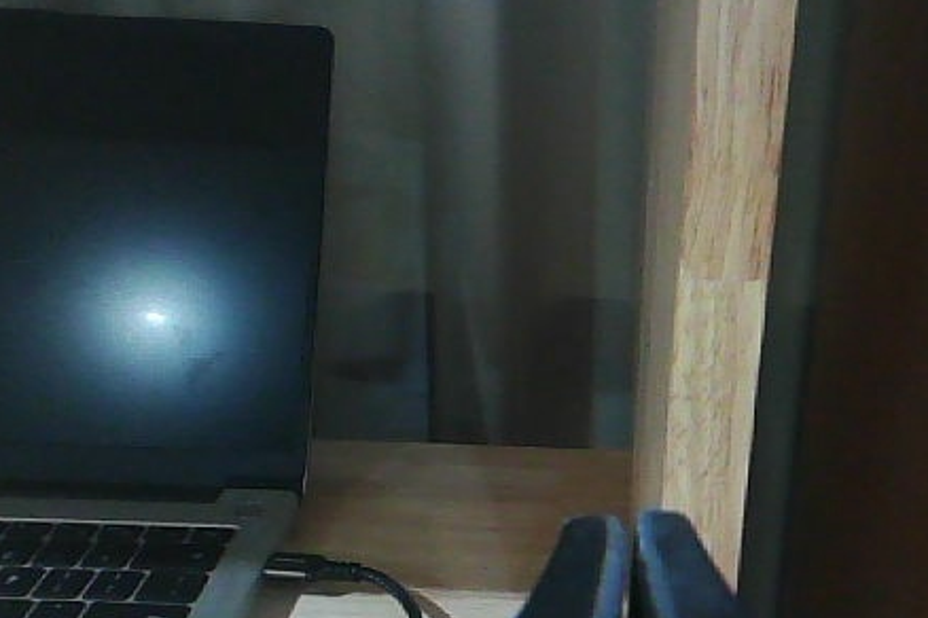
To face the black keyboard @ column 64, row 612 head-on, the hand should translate 0.203 meters left and 0.168 meters down.
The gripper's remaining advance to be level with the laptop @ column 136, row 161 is 0.379 meters.
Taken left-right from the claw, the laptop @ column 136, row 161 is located 0.216 meters left.
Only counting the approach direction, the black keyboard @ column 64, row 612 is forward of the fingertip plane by 0.229 meters.
